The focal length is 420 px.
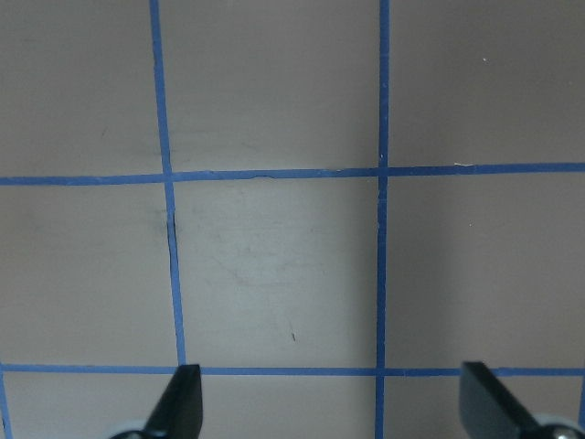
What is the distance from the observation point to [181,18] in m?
0.45

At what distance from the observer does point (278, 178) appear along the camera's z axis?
469 mm

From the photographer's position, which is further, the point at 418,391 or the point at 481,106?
the point at 418,391

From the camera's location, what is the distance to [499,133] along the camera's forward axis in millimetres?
448

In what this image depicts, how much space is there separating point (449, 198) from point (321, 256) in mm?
155

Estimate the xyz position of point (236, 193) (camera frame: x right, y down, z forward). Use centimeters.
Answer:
(-6.8, -2.8, 47.5)

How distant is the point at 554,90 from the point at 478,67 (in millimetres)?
82

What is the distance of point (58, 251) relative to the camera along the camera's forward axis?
49.9 cm

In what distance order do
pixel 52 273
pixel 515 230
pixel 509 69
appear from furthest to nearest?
pixel 52 273 > pixel 515 230 > pixel 509 69

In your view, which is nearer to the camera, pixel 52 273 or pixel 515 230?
pixel 515 230

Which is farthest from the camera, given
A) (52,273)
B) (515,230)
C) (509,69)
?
(52,273)

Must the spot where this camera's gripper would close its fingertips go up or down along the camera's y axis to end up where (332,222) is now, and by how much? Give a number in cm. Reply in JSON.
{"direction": "up", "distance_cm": 5.4}

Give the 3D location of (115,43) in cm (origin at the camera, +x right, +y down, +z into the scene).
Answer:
(-19.4, -18.8, 45.3)

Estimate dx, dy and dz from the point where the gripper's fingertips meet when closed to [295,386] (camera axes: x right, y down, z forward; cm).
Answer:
(-1.3, 14.5, 35.2)

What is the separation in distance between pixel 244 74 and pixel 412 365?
383 mm

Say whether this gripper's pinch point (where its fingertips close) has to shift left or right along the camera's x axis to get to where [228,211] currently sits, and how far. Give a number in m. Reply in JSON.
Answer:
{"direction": "left", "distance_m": 0.089}

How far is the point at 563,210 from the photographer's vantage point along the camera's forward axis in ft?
1.50

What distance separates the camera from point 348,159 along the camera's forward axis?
46.1 centimetres

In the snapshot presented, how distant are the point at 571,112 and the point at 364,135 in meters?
0.22

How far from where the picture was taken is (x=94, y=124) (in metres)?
0.47

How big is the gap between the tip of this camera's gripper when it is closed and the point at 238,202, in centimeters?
33.4

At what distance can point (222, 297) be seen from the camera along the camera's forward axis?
49.8 cm

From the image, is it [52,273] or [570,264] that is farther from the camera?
[52,273]

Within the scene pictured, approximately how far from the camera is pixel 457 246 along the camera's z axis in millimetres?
471

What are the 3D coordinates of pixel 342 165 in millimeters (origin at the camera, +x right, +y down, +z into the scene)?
(50, -58, 463)

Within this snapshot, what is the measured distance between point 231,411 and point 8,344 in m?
0.29

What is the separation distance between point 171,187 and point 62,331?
0.752 ft
